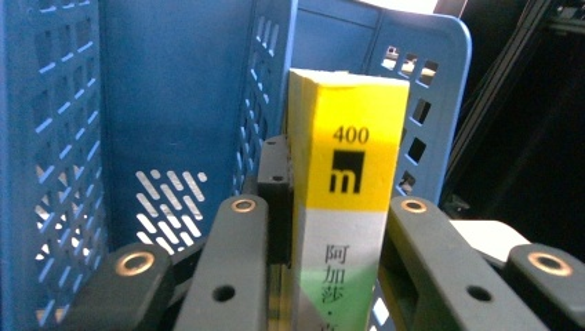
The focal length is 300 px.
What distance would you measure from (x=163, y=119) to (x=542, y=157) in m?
1.471

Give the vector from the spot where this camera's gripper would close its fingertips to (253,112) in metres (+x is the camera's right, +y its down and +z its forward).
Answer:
(-0.026, -0.025, 0.057)

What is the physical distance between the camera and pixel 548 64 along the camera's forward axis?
1138 millimetres

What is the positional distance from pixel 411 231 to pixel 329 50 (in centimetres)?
15.9

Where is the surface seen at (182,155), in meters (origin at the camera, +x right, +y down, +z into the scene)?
(-0.077, -0.007, 0.211)

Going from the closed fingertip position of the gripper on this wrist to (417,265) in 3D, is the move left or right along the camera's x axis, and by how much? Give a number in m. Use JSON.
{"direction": "right", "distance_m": 0.021}

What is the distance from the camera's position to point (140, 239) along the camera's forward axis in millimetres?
242

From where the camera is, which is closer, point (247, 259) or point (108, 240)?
point (247, 259)

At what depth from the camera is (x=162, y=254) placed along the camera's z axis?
61 mm

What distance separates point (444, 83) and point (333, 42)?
8.3 centimetres

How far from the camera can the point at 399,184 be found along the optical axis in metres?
0.169

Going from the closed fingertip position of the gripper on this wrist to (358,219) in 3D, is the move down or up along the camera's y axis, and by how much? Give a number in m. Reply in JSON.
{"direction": "down", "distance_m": 0.017}

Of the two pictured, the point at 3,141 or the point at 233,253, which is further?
the point at 3,141

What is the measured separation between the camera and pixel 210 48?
0.179 meters

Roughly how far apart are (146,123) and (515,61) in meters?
1.443

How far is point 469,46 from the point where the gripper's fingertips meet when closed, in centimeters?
9.1

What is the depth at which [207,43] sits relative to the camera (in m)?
0.178

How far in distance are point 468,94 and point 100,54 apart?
1.557 m

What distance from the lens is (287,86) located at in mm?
104

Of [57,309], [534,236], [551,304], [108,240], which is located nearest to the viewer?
[551,304]

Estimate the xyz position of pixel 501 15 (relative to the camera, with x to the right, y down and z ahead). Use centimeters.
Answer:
(83.8, -60.1, 119.0)

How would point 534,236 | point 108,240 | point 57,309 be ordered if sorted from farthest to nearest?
1. point 534,236
2. point 108,240
3. point 57,309

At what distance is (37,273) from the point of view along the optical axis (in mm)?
114

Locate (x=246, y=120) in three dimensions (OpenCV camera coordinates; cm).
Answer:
(-2.7, -2.6, 17.5)

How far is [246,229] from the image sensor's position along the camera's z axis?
6.7 cm

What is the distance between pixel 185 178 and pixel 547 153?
1446 mm

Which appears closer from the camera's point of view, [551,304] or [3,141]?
[551,304]
